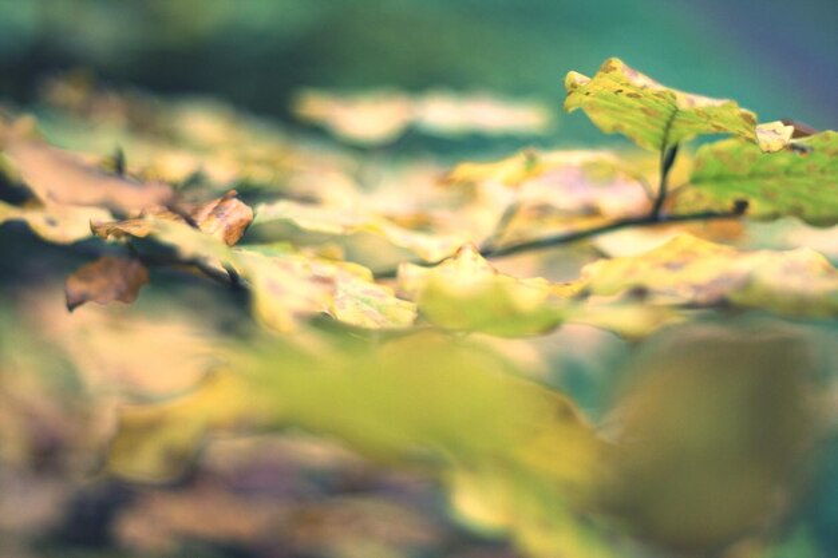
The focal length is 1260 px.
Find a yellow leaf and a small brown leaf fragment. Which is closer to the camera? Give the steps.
Yellow leaf: pixel (481, 297), depth ≈ 30.0 cm
Small brown leaf fragment: pixel (197, 217), depth ≈ 34.8 cm
Comparison: 30.0 < 34.8
Closer to the camera: yellow leaf
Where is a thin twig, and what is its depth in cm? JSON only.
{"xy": [587, 234], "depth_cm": 41.0}
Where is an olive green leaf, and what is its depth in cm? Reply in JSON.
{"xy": [656, 109], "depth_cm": 34.6}
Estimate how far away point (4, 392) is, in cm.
54.3
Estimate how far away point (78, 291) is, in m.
0.364
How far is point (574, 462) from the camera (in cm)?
33.7
